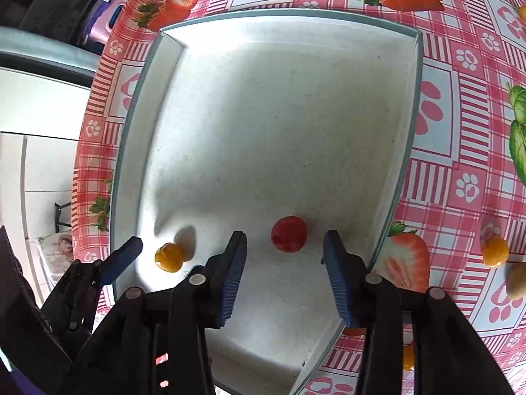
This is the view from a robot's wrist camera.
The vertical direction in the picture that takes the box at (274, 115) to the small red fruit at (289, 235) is down.
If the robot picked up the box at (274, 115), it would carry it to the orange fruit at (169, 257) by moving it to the left in the frame.
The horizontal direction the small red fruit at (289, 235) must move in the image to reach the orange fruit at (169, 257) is left.
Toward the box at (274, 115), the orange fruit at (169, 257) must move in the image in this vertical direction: up.
